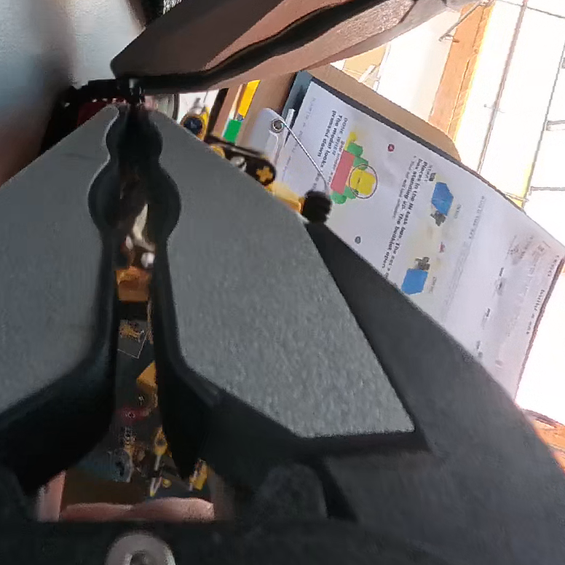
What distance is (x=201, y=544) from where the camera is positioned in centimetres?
5.6

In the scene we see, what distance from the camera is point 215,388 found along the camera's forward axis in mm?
73

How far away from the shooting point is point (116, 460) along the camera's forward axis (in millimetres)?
375

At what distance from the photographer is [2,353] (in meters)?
0.070

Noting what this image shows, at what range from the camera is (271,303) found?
8.5cm

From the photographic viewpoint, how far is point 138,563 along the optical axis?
5.6 centimetres

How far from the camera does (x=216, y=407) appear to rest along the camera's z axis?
0.073 meters
